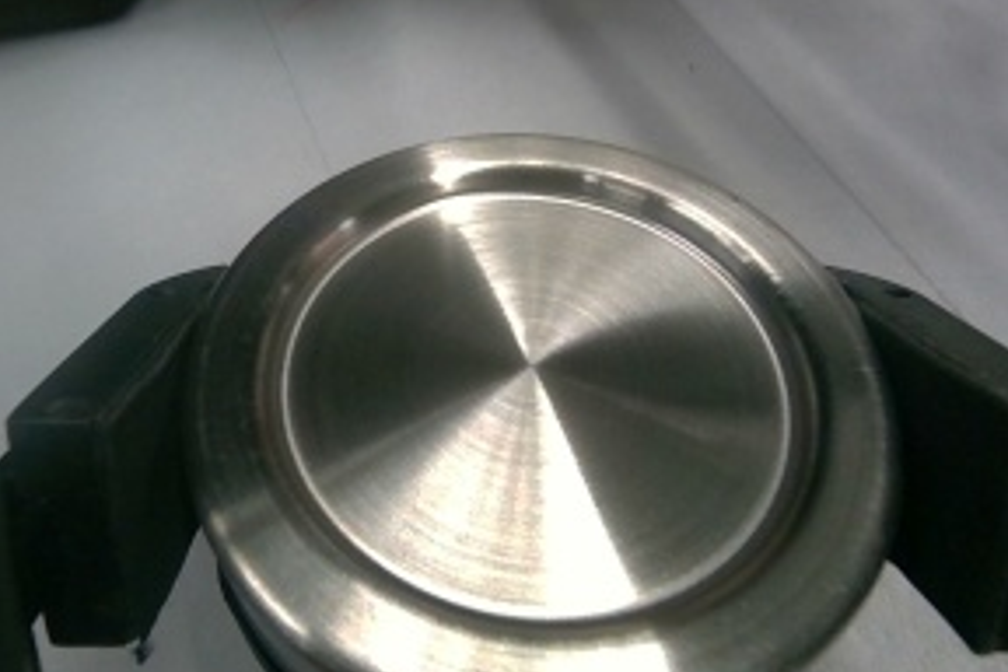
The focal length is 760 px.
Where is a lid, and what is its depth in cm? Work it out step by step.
Position in the image: (544, 449)
Endpoints: (197, 411), (883, 411)
Size in pixels = 883 − 197 = 686 px
Real size ≈ 6.5 cm
Depth = focal length × real size / size in pixels = 760 × 6.5 / 686 = 7.2 cm
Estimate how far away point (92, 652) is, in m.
0.10
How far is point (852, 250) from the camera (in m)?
0.14
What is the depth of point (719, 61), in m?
0.17
